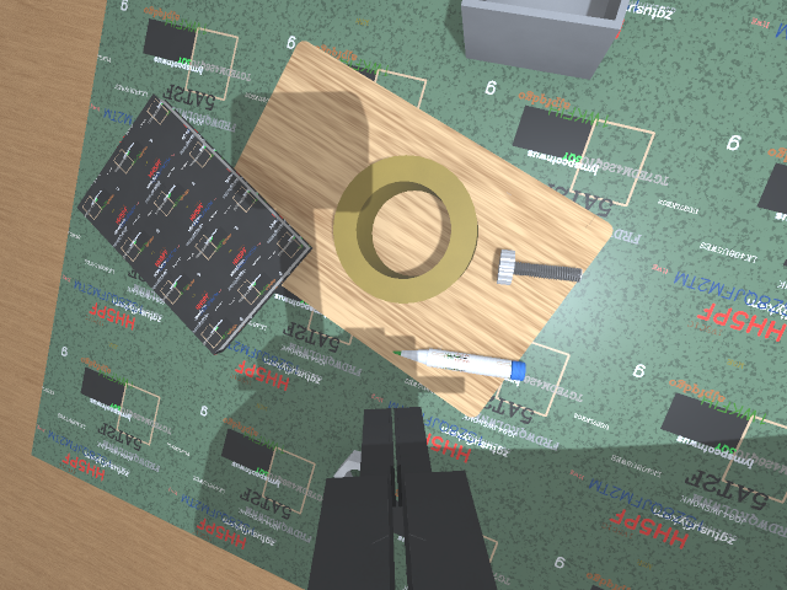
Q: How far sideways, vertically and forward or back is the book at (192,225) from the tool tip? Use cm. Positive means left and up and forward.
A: (18.8, 5.4, 24.6)
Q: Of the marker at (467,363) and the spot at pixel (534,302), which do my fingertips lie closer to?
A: marker at (467,363)
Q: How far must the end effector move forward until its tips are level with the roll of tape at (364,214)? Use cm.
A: 18.7
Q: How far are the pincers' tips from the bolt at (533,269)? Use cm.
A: 19.9
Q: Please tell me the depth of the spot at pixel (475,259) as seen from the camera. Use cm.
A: 35.7
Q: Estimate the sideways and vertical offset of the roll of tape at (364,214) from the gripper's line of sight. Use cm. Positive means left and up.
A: (1.8, 7.2)
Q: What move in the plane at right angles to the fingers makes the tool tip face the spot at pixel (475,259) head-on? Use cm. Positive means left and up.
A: (-7.7, 3.2)
